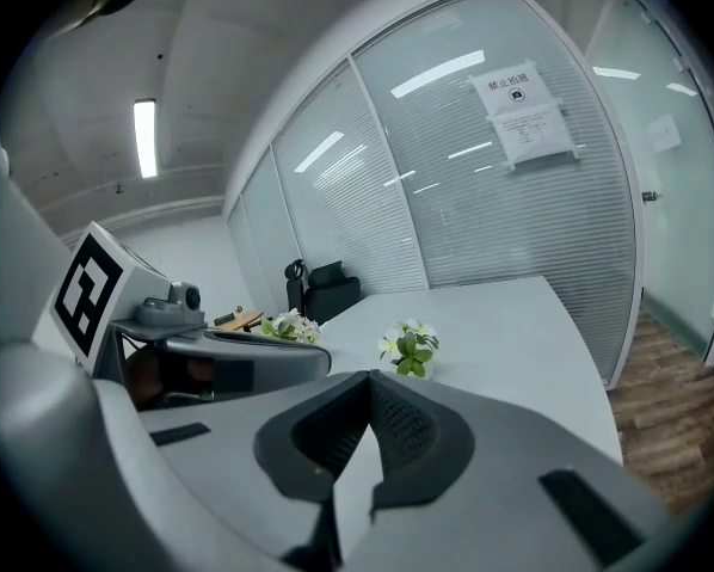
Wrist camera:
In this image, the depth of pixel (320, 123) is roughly 104.9 centimeters.
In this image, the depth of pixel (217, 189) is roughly 285.5 centimeters.
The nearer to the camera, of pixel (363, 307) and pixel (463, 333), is pixel (463, 333).
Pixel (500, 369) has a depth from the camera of 29.4 centimeters.
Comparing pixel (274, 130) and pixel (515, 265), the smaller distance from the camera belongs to pixel (515, 265).
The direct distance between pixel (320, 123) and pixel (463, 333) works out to 157.1 centimeters.
